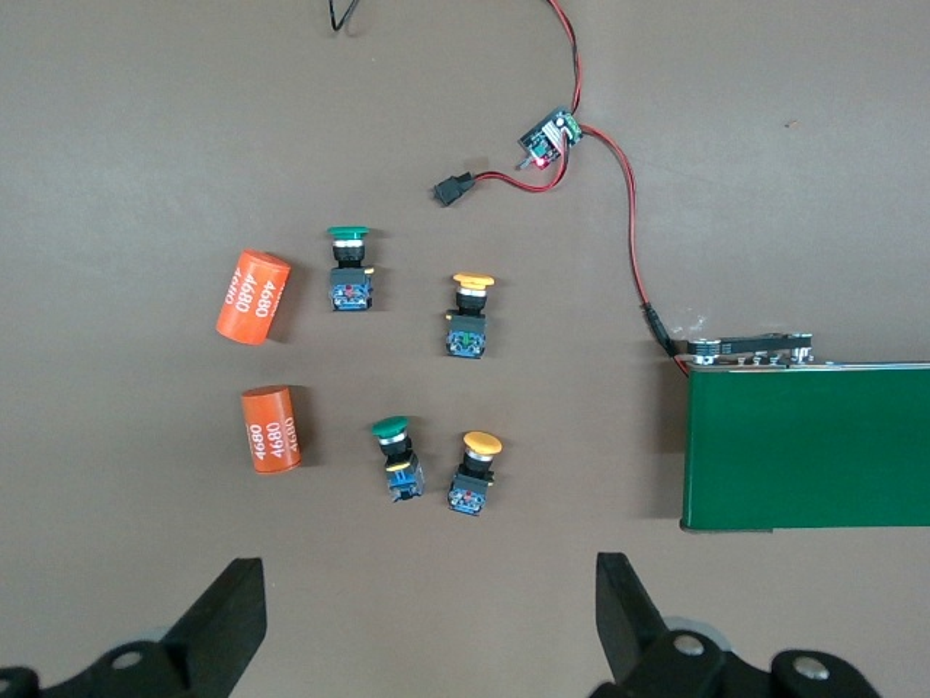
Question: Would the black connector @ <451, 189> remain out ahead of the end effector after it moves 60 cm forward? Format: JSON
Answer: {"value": false}

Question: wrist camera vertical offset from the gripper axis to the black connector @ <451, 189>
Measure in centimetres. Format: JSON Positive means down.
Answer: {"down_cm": -18.4}

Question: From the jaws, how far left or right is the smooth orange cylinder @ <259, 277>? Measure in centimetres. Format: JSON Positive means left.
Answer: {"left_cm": 18.3}

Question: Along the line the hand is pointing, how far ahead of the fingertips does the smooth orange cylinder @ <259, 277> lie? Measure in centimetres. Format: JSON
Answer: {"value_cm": 36.0}

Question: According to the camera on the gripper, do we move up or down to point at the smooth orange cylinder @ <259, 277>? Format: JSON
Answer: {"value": "up"}

